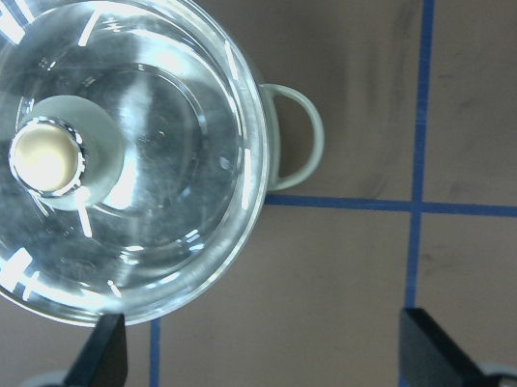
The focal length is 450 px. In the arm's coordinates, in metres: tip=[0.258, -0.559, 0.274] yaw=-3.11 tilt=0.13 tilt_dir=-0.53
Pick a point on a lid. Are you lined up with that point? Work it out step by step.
Lid: pixel (95, 154)
Where the gripper would land: (270, 209)
Offset right in the picture ≈ -0.096 m
Offset up in the picture ≈ 0.059 m
Picture right, in the arm's axes = (cos(yaw), sin(yaw)) = (cos(-3.11), sin(-3.11)) = (-1.000, -0.032)
Picture up, in the arm's axes = (-sin(yaw), cos(yaw)) = (0.032, -1.000)
Move = offset right * picture right + offset up * picture up = -0.096 * (-1.000, -0.032) + 0.059 * (0.032, -1.000) = (0.098, -0.056) m
New position = tip + move = (0.258, -0.559) + (0.098, -0.056) = (0.356, -0.615) m
Length of the move = sqrt(0.098^2 + (-0.056)^2) = 0.113 m
Lined up (within 0.02 m)? 0.113 >= 0.02, so no
